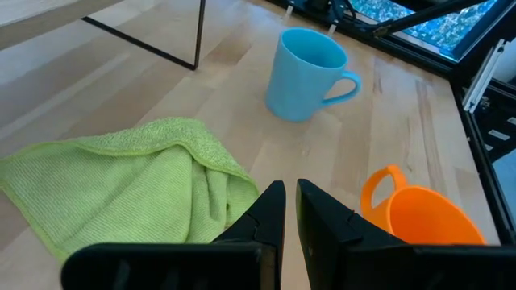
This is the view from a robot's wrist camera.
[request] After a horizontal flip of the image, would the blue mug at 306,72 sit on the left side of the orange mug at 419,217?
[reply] no
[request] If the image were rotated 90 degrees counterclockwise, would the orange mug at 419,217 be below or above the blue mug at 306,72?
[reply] above
